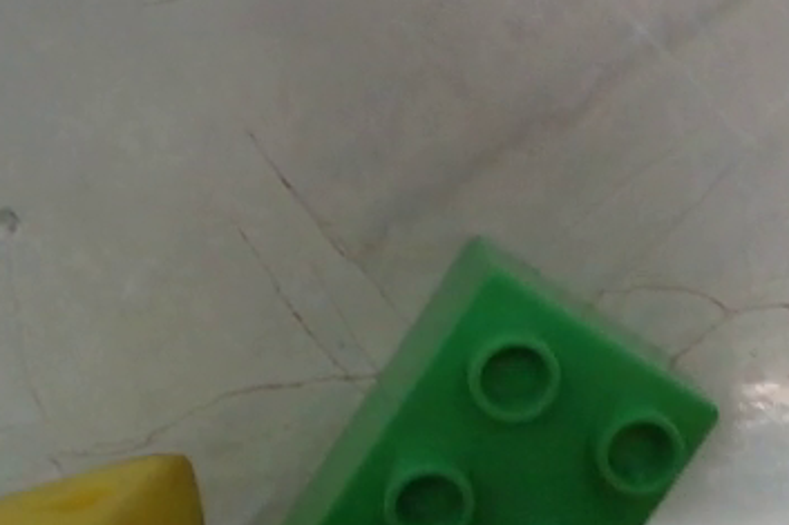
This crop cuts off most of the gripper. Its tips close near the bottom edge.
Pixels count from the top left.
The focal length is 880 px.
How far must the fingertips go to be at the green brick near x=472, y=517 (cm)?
0.3 centimetres
